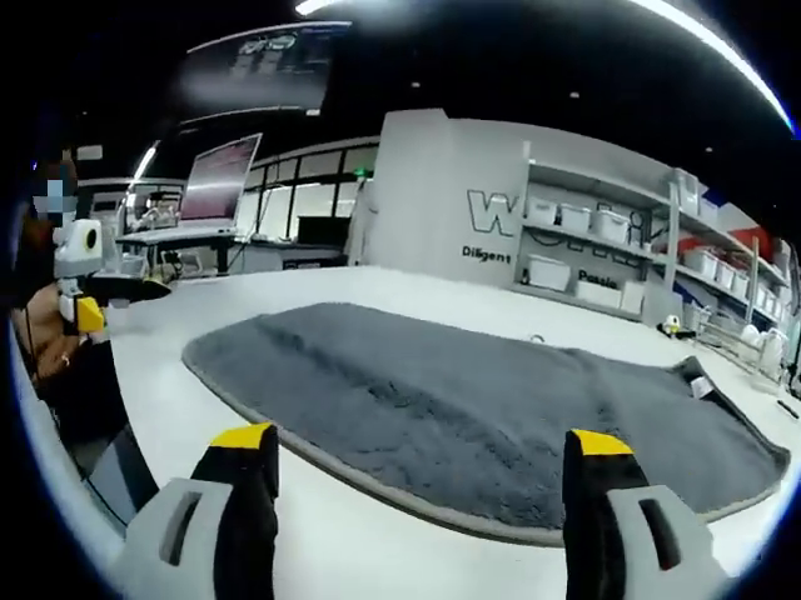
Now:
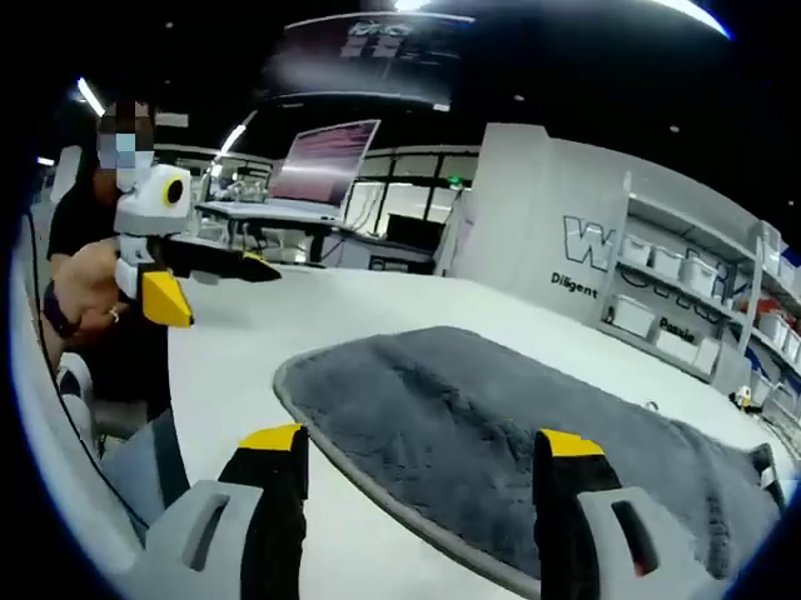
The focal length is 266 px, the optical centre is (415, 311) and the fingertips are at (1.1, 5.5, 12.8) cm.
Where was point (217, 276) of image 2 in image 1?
[127, 301]
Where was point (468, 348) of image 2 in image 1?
[339, 314]
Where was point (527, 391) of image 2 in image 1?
[390, 340]
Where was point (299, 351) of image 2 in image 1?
[196, 336]
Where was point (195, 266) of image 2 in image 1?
[111, 295]
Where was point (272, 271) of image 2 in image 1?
[164, 288]
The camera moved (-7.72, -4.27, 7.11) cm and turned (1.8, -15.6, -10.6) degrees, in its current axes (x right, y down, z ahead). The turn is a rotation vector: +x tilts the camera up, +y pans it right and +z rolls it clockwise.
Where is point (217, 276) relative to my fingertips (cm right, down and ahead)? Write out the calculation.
Same point in image 1: (127, 301)
Lens distortion: too large to triangulate
Estimated depth ~ 21.5 cm
Right of the camera ~ -20.3 cm
Down from the camera ~ -3.5 cm
From the fingertips = (right, down, depth) - fingertips = (-20.3, -3.5, 21.5) - (1.1, 5.5, 12.8) = (-21.4, -9.0, 8.7) cm
Between the fingers? no
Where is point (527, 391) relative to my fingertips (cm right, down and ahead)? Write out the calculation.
Same point in image 1: (390, 340)
Lens distortion: too large to triangulate
Estimated depth ~ 25.8 cm
Right of the camera ~ 12.0 cm
Down from the camera ~ 8.7 cm
From the fingertips = (right, down, depth) - fingertips = (12.0, 8.7, 25.8) - (1.1, 5.5, 12.8) = (10.9, 3.2, 13.0) cm
Between the fingers? no
